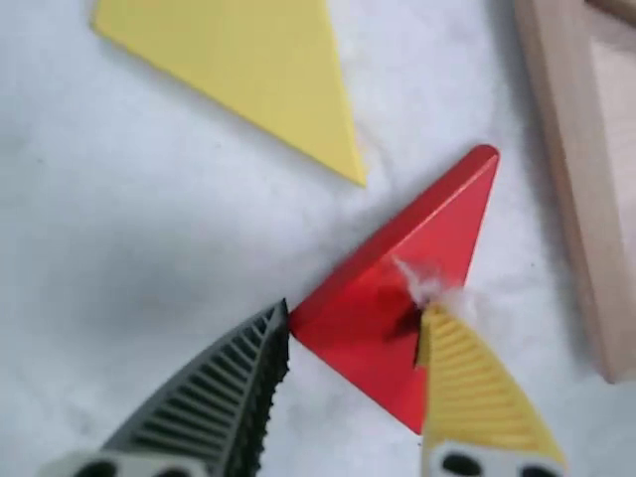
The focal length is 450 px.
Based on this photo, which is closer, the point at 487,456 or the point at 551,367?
the point at 487,456

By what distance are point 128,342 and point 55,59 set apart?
0.250ft

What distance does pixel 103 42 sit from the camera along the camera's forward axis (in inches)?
3.66

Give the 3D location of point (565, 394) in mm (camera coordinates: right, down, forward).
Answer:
(79, 49, 143)

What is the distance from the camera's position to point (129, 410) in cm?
14.3

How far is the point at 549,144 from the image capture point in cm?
10.6

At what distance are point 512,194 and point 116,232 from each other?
99 mm

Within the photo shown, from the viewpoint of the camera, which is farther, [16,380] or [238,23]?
[16,380]

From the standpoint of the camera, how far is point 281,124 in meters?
0.095

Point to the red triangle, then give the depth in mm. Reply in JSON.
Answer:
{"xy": [397, 268], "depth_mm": 111}

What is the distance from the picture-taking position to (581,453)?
156 mm

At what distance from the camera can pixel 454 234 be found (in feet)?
0.359

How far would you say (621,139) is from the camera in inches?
4.15

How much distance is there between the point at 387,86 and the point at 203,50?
0.129ft

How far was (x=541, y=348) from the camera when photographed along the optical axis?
0.134 metres

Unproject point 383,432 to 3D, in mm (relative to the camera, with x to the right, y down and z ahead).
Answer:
(22, 64, 150)

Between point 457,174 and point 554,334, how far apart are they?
62 mm

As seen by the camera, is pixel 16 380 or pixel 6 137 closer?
pixel 6 137
